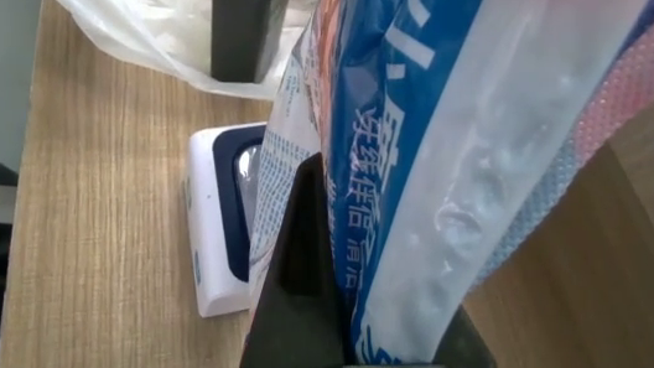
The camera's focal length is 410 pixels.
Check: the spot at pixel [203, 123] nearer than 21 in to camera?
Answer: yes
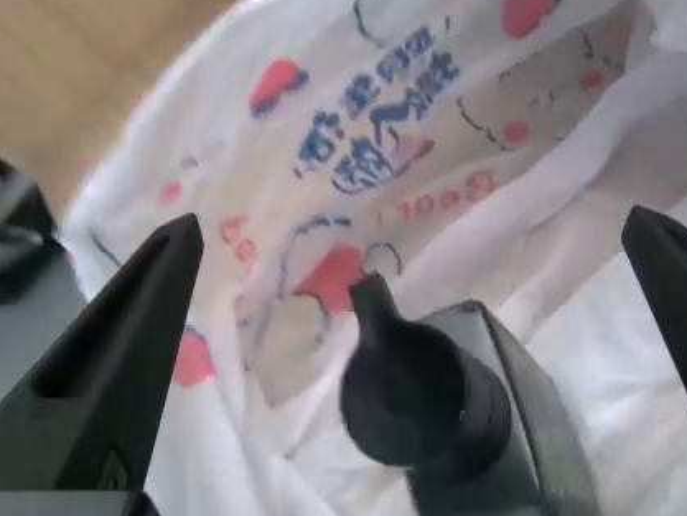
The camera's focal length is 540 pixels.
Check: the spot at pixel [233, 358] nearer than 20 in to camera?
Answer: yes
